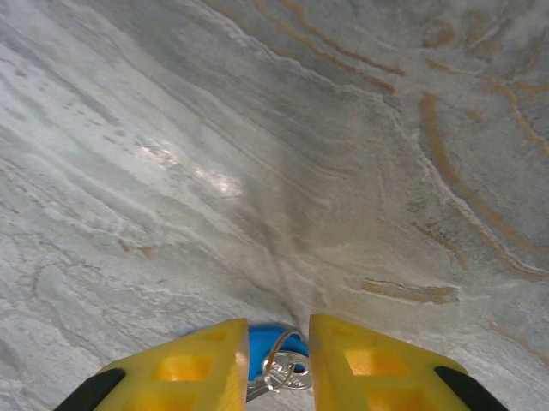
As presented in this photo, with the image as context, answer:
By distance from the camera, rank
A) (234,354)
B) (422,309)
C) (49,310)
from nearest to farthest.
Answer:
(234,354) → (422,309) → (49,310)

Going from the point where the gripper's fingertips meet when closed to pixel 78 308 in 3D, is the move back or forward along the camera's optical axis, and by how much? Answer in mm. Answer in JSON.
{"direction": "forward", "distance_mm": 30}

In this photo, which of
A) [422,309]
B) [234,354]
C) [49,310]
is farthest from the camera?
[49,310]

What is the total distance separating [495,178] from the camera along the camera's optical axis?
7.2 centimetres

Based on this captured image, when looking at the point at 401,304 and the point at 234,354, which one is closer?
the point at 234,354

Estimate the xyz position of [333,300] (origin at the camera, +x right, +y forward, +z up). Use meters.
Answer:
(0.016, 0.096, -0.027)

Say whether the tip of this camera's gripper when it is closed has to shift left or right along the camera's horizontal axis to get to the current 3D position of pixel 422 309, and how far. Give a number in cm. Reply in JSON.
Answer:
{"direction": "right", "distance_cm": 3.9}

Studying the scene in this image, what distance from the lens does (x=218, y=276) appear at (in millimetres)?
101

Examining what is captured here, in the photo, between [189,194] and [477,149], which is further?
[189,194]

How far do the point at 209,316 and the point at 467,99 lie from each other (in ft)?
0.307

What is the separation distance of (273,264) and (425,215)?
0.137ft

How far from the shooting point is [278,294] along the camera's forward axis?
0.325 ft

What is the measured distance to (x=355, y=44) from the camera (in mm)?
67

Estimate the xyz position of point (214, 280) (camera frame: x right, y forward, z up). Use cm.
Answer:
(-1.9, 10.3, -2.3)

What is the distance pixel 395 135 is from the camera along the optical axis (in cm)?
7.3

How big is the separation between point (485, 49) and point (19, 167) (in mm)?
125

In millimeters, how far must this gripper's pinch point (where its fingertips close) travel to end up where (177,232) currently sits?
41

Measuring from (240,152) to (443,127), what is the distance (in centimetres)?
4.6

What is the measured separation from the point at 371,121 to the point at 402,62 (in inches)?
0.50

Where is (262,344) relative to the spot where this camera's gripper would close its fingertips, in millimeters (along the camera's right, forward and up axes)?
(-5, 11, -8)

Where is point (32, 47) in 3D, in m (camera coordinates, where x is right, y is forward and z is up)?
(-0.061, 0.083, 0.040)

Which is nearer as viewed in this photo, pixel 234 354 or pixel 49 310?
pixel 234 354

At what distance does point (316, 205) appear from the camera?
3.32 inches

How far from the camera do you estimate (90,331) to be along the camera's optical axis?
0.128 m

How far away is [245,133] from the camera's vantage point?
8.0 cm

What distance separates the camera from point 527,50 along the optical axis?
6.1 cm

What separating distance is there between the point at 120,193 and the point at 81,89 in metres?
0.029
